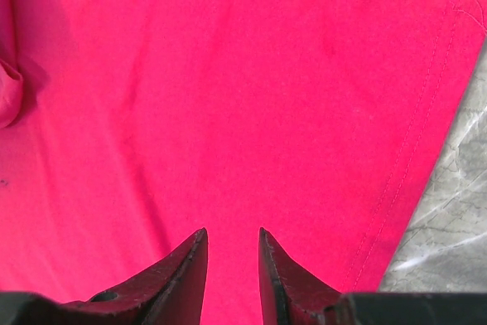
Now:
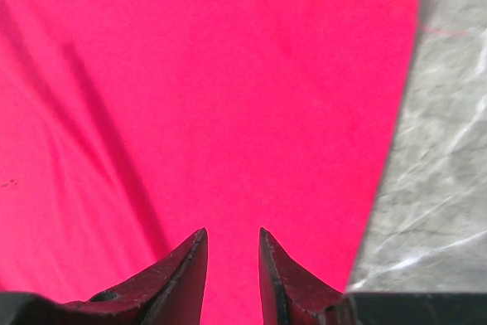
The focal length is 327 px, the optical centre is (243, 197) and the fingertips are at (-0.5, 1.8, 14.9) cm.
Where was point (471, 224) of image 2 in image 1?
[482, 220]
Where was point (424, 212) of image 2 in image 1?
[431, 208]
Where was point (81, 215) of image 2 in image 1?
[75, 216]
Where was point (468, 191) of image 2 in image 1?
[478, 185]
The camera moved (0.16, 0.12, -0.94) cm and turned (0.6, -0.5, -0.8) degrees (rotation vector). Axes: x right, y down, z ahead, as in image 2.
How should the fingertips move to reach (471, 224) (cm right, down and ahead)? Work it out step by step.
Match in image 1: (482, 220)
Lens distortion: small
Without the rotation = (482, 220) rotated by (-0.6, 0.5, 0.8) degrees = (486, 227)
Parallax in x = 486 - 471 = 15 px
Pixels from centre = 486 - 243 = 243 px
Depth = (focal length * move right - pixels from centre * move ahead) / parallax = (327 * 0.16 - 243 * (-0.94)) / 15 = (52.32 - (-228.42)) / 15 = 280.74 / 15 = 18.7 cm
Right of the camera ~ 13.2 cm
Down from the camera ~ 1.6 cm
From the fingertips = (right, down, depth) - fingertips = (13.2, 1.6, 18.7) - (-0.5, 1.8, 14.9) = (13.7, -0.2, 3.8) cm
Is that point where the fingertips would close? no
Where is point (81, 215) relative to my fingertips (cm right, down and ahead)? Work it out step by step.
Match in image 1: (75, 216)
Lens distortion: small
Without the rotation = (75, 216) rotated by (-0.6, 0.5, 0.8) degrees = (78, 217)
Parallax in x = 78 - 81 = -3 px, too small to triangulate
Depth by eye ~ 31.8 cm
Right of the camera ~ -15.9 cm
Down from the camera ~ 1.7 cm
From the fingertips = (right, down, depth) - fingertips = (-15.9, 1.7, 31.8) - (-0.5, 1.8, 14.9) = (-15.4, -0.1, 16.9) cm
Is that point where the fingertips would close? no
